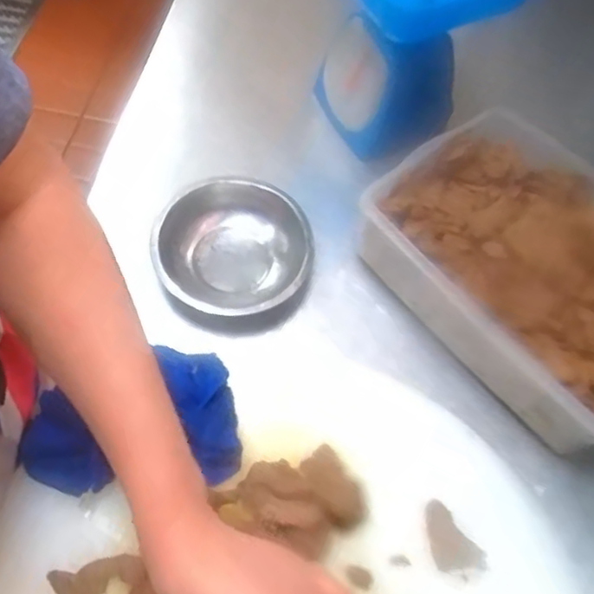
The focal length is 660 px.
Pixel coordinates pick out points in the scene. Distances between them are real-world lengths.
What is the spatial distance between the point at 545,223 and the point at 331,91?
0.251 metres

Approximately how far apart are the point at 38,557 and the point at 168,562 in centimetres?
11.9

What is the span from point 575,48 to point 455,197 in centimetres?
38.6

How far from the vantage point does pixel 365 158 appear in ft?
2.293

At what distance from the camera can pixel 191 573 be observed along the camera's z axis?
355 mm

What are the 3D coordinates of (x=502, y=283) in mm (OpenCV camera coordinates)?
(173, -14, 590)

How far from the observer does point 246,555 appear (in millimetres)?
374

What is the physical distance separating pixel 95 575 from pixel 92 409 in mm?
130

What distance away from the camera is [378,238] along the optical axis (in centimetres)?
57.5

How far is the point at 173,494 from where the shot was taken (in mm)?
368

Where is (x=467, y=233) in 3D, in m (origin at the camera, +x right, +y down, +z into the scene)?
(0.148, -0.059, 0.605)

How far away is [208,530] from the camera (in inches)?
14.77

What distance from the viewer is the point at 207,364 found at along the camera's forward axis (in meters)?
0.458

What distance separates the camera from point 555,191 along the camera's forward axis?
616 mm

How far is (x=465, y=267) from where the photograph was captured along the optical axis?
0.597 meters

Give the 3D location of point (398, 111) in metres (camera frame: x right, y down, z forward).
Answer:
(0.096, -0.182, 0.643)
